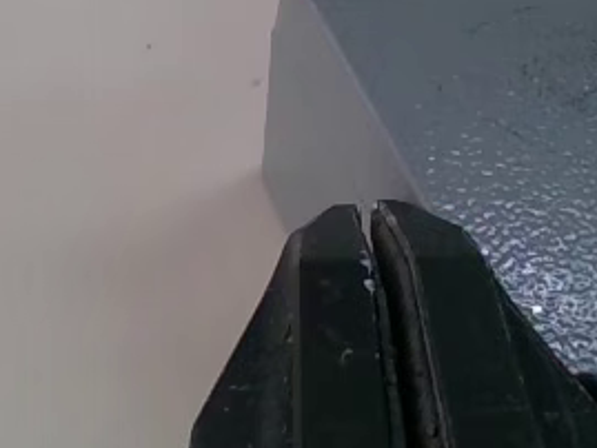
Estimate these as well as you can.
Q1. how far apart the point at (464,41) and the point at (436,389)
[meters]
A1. 0.059 m

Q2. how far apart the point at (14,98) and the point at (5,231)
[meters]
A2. 0.028 m

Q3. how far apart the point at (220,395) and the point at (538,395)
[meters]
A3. 0.025 m

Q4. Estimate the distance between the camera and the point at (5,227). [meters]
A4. 0.152 m

